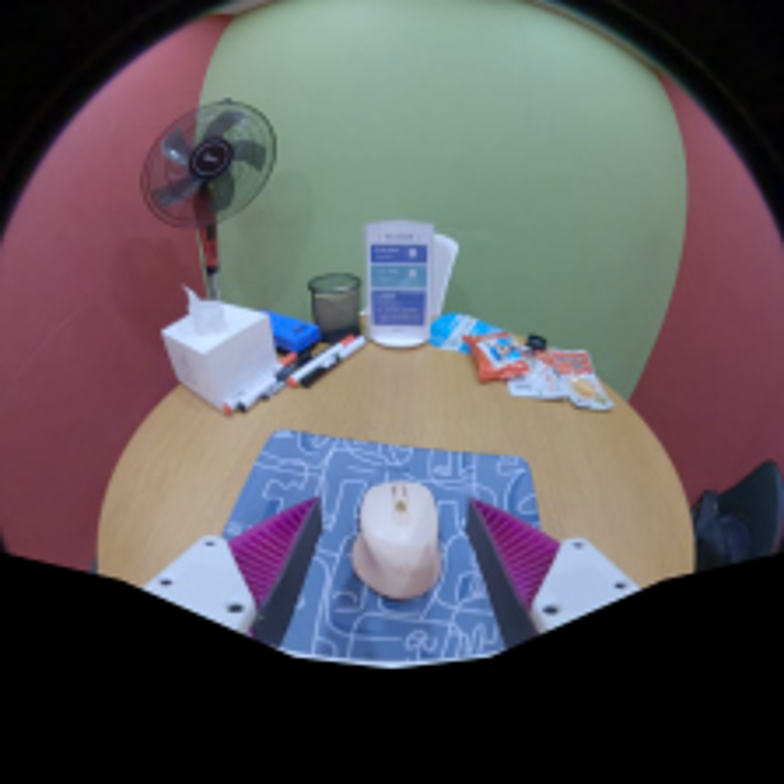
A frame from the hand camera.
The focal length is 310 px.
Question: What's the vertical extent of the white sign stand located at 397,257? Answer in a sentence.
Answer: I'd say 19.1 centimeters.

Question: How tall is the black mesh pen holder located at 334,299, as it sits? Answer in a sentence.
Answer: Its top is 9.2 centimeters up.

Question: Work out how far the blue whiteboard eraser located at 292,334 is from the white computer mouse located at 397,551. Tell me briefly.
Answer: Around 36.3 centimeters, point to point.

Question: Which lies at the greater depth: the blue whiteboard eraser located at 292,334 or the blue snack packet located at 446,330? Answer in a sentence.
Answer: The blue snack packet is farther.

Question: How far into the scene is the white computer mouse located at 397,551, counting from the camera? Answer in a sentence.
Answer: I'd say 20.2 centimeters.

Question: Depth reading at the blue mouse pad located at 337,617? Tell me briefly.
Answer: 18.7 centimeters or so.

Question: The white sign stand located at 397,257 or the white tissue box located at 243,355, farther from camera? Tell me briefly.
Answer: The white sign stand, I'd say.

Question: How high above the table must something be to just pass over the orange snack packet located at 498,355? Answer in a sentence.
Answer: Its top is 3.2 centimeters up.

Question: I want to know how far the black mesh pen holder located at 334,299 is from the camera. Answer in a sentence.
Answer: It's 47.3 centimeters away.

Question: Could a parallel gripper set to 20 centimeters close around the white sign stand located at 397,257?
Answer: Yep

